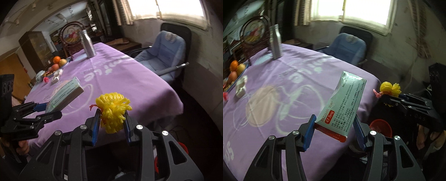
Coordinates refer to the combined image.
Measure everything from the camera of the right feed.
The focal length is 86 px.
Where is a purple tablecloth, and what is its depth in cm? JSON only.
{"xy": [281, 86], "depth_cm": 25.1}
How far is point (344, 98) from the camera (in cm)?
11.3
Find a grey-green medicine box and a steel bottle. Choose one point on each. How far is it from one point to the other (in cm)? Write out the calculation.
Grey-green medicine box: pixel (342, 103), depth ~ 10.9 cm
Steel bottle: pixel (275, 41), depth ~ 31.5 cm
Offset across the image ~ 45.1 cm
Depth offset = 31.5 - 10.9 = 20.6 cm
Straight-line distance = sqrt(offset across the image**2 + depth offset**2) = sqrt(45.1**2 + 20.6**2) = 49.6 cm
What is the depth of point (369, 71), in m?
1.031
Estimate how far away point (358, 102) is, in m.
0.114
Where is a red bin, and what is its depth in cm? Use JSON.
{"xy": [381, 127], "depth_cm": 59.6}
